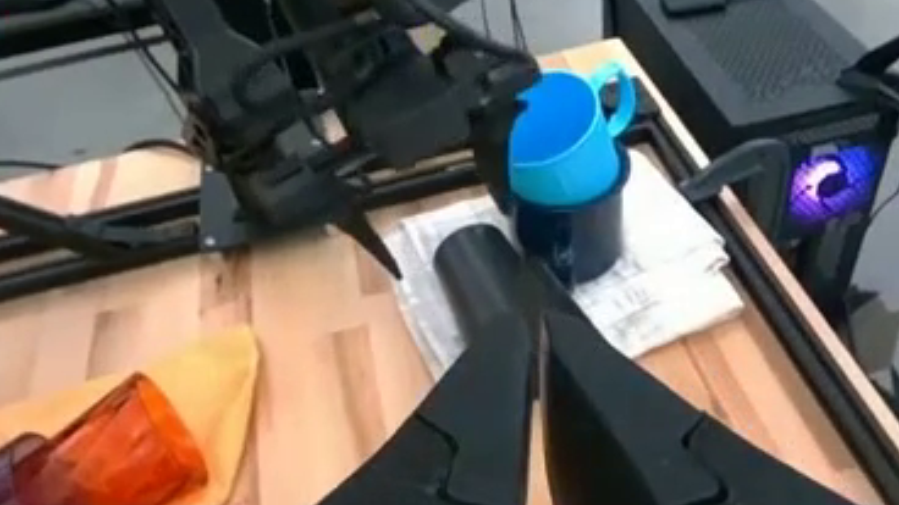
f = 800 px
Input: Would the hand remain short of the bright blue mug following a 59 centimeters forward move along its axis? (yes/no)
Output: No.
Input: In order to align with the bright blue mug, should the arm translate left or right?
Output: Right.
